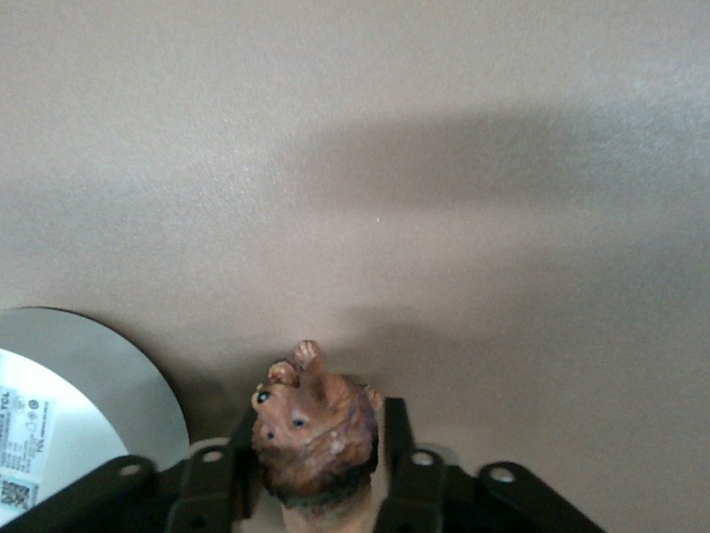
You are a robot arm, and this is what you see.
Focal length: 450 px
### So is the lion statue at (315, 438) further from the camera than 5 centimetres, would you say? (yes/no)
Yes

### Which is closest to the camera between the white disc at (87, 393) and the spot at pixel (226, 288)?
white disc at (87, 393)

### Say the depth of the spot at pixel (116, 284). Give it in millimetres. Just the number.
177

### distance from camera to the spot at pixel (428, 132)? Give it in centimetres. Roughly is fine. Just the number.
16

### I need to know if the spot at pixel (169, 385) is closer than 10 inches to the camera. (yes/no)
Yes

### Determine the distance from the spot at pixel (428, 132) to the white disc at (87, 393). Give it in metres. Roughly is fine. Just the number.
0.15

